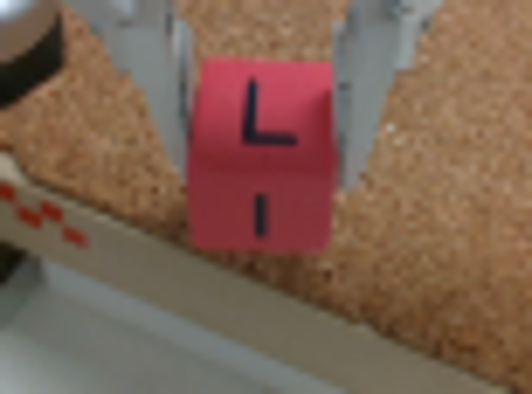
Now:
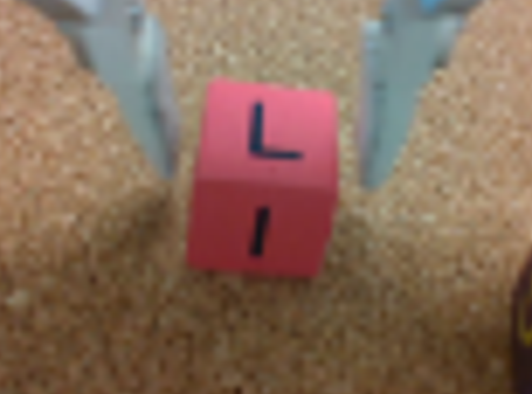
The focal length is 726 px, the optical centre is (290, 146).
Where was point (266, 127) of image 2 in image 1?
moved
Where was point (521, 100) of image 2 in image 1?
out of view
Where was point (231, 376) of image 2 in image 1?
[322, 263]
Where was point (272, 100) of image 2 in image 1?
moved
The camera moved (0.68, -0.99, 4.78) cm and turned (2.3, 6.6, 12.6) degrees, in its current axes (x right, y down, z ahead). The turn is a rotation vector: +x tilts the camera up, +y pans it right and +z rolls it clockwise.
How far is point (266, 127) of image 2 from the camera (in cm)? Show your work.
In image 1: it moved, so can't triangulate
Estimated depth ≈ 17.6 cm
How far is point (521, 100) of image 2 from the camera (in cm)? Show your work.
In image 1: out of view, so can't triangulate
Estimated depth ≈ 25.5 cm
